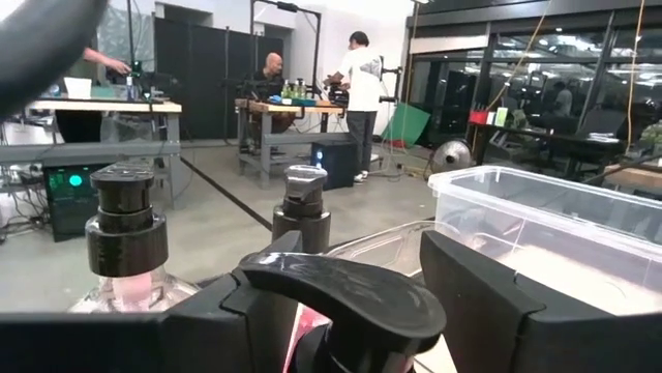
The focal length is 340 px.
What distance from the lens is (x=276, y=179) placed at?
3.712m

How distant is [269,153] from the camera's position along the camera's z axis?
10.929ft

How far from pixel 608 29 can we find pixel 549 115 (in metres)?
0.998

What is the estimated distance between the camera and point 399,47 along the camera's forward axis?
17.550 feet

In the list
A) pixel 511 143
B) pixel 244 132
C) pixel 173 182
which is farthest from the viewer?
pixel 511 143

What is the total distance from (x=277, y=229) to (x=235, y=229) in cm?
243.4

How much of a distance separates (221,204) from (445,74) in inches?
157.13

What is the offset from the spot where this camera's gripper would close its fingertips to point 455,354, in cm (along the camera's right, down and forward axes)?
(2.1, 2.3, -2.5)

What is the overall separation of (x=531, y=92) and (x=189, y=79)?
14.816ft

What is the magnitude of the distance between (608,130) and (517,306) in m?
4.343

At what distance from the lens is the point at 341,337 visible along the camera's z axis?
66mm

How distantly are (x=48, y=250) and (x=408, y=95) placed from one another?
5.179m

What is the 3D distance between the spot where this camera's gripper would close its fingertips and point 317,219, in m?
0.068

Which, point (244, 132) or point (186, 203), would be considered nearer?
point (186, 203)

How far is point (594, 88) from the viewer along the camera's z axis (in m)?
3.657

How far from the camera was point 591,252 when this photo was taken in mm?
263

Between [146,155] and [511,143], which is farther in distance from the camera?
[511,143]

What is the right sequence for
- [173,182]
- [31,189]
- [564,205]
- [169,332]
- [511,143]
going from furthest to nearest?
[511,143] → [173,182] → [31,189] → [564,205] → [169,332]

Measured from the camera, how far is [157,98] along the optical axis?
2.597 m

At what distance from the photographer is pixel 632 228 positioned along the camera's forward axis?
36.2cm

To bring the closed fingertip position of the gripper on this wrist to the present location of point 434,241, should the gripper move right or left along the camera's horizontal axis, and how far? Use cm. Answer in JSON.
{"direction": "right", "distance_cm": 1.9}

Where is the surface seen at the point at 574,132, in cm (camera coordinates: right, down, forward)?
(260.5, -62.1, 357.9)

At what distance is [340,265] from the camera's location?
0.076m

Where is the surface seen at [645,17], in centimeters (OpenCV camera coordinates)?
(313.0, -172.4, 333.3)

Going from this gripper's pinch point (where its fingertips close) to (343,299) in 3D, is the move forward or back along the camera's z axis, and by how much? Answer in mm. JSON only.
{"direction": "back", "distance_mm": 45}

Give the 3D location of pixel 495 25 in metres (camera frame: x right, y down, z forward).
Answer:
(2.200, -2.217, 4.486)

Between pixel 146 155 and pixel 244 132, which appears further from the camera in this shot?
pixel 244 132
